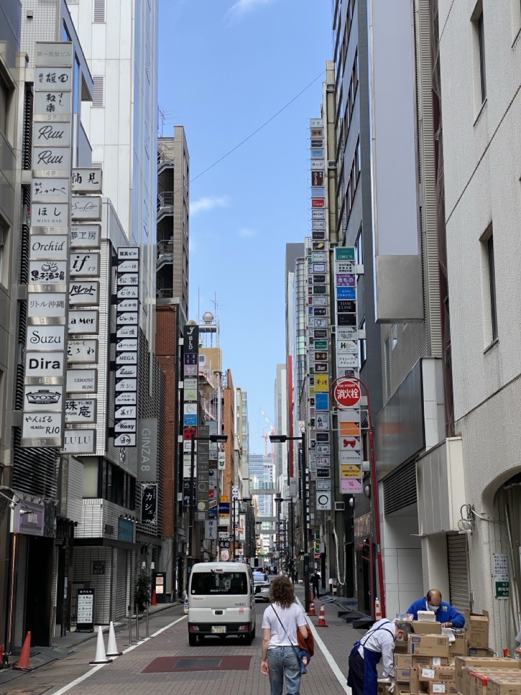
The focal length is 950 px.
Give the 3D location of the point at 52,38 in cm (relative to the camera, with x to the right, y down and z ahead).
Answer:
(-631, -937, 2880)

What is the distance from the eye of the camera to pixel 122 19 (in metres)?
50.6

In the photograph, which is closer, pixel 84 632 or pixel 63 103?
pixel 63 103

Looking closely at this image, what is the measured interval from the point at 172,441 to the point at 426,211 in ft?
155

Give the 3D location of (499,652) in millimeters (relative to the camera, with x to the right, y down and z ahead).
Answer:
(4036, 5157, 16078)

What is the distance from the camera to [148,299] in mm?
52094

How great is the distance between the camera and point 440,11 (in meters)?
20.9

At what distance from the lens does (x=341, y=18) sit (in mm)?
52125

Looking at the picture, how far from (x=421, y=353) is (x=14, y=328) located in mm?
10326

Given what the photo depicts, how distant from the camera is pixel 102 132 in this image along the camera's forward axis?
156 feet

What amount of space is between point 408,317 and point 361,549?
21535mm

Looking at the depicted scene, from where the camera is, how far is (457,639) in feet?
40.1

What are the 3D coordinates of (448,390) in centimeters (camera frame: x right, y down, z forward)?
(412, 95, 2081)

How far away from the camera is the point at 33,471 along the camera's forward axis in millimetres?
25656

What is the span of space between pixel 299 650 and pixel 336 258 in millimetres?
27583

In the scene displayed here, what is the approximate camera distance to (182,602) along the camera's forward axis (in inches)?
2351

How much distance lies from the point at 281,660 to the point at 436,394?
35.6 ft

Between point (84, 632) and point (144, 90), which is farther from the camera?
point (144, 90)

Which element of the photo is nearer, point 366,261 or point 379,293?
point 379,293

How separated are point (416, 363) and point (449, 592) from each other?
539cm

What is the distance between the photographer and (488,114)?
16.2 metres

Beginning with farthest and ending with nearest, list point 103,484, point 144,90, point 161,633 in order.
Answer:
point 144,90, point 103,484, point 161,633

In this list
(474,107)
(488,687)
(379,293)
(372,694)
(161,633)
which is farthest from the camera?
(161,633)
